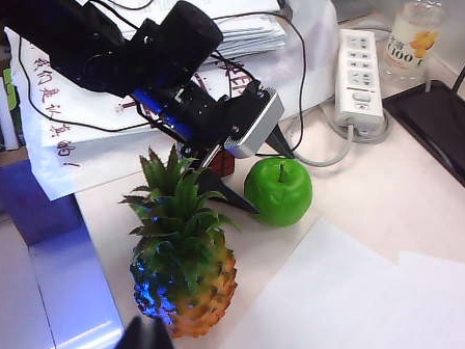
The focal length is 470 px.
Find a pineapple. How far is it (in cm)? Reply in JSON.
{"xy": [183, 271], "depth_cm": 36.6}
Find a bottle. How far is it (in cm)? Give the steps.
Pixel: (416, 29)
Opposite edges: (402, 3), (444, 18)
Apparent size = sqrt((444 - 402)**2 + (18 - 3)**2) = 45 px
Real size ~ 5.9 cm
Depth = focal length * real size / apparent size = 470 * 5.9 / 45 = 61.6 cm
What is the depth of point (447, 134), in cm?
65.5
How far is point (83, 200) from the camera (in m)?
0.600
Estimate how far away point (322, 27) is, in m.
0.703
